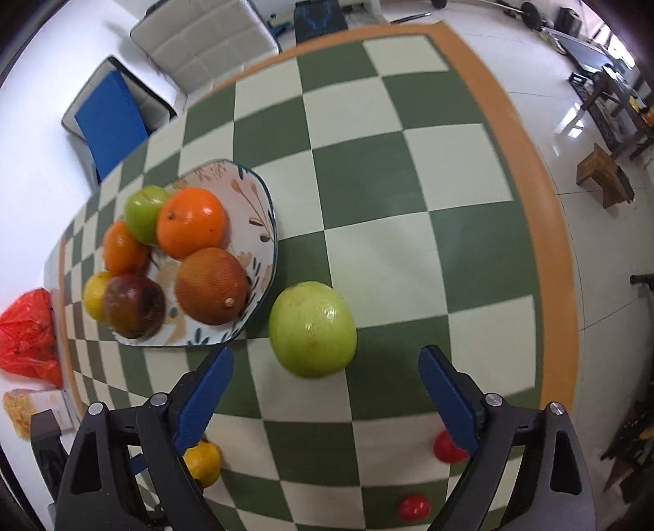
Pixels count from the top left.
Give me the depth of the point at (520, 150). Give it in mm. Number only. 147
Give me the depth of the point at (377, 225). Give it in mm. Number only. 179
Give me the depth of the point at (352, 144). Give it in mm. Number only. 188
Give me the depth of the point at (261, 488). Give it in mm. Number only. 191
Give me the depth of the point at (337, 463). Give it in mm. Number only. 174
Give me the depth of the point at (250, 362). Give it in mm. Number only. 200
